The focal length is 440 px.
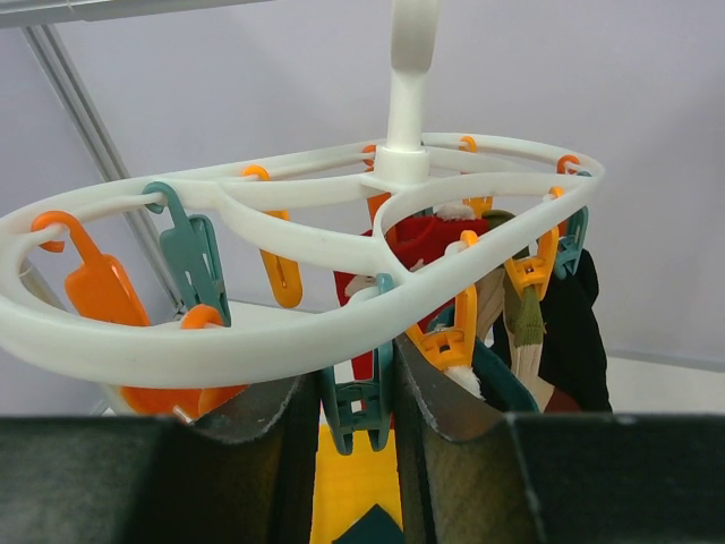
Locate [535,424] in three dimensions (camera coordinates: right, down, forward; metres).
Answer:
(0.014, 0.012, 0.034)

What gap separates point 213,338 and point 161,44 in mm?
671

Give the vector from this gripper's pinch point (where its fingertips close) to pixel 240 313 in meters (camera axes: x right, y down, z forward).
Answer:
(-0.239, 0.060, 0.742)

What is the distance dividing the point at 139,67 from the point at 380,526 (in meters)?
0.710

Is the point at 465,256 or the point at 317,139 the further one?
the point at 317,139

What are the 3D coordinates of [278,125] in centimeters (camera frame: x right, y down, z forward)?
(-11.9, -21.5, 64.1)

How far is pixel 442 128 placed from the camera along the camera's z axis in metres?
0.574

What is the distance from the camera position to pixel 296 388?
0.304ft

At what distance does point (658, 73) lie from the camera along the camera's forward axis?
466mm

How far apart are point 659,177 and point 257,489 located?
623 millimetres

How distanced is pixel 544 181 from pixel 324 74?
0.448 m

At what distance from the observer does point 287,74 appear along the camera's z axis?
588mm

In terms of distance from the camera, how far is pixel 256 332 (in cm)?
8.8

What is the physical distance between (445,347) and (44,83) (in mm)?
763

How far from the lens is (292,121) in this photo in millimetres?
631

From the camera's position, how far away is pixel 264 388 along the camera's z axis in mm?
93

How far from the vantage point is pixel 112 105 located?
0.701 metres

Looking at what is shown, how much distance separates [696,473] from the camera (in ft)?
0.102

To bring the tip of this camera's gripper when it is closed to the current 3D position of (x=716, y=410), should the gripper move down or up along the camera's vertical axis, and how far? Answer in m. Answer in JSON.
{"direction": "down", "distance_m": 0.169}

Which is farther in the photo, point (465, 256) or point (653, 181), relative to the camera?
point (653, 181)

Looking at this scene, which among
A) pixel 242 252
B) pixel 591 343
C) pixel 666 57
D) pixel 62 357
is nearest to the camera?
pixel 62 357

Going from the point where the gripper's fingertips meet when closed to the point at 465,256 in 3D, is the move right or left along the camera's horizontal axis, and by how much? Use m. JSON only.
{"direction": "right", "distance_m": 0.033}

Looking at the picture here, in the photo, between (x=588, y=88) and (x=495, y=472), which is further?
(x=588, y=88)

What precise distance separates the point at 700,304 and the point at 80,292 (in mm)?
747

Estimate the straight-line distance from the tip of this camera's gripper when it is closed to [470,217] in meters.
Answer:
0.100

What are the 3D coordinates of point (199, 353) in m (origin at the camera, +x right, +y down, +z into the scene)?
(-0.030, 0.015, 0.083)

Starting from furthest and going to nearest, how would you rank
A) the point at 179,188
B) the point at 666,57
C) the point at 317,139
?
the point at 317,139
the point at 666,57
the point at 179,188
